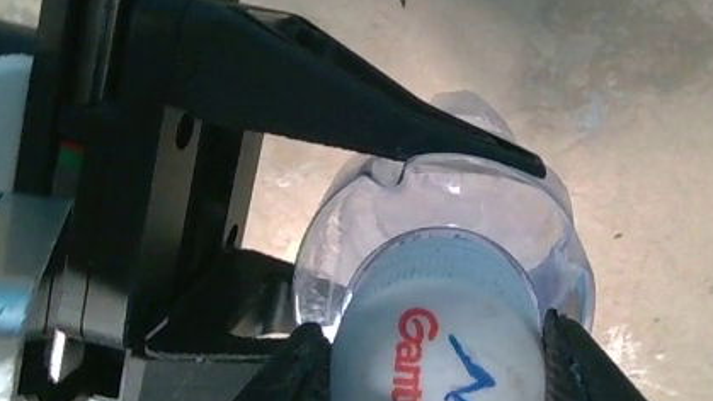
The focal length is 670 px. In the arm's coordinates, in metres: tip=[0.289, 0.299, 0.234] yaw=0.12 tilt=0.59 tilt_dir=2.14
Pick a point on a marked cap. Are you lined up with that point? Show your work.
Marked cap: at (439, 379)
Going straight down, the gripper lands at: (578, 215)
Gap right in the picture ≈ 0.001 m
Gap up in the picture ≈ -0.001 m
Picture right, in the arm's axes = (cos(yaw), sin(yaw)) = (cos(0.12), sin(0.12)) = (0.993, 0.120)
Picture up, in the arm's axes = (-sin(yaw), cos(yaw)) = (-0.120, 0.993)
Move = gap right × picture right + gap up × picture up = 0.001 × (0.993, 0.120) + (-0.001) × (-0.120, 0.993) = (0.001, -0.001) m
Goal = tip + move = (0.289, 0.299) + (0.001, -0.001) = (0.290, 0.298) m
Distance to move = √(0.001² + (-0.001)²) = 0.001 m
Lined up (within 0.02 m)? 0.001 < 0.02, so yes
